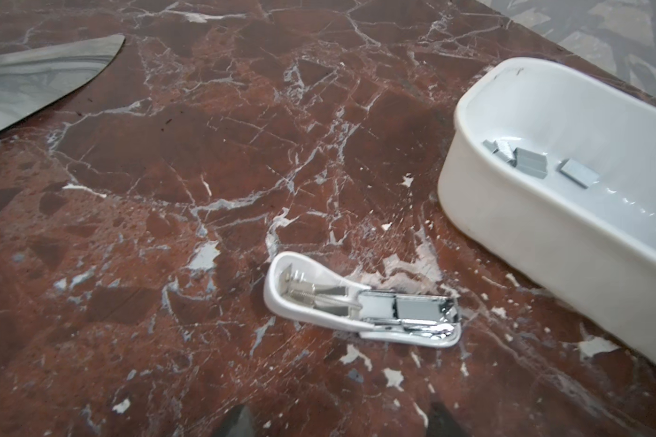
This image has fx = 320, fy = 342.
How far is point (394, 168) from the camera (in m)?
0.257
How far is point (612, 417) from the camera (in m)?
0.170
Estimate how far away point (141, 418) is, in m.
0.139
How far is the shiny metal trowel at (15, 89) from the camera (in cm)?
22.4
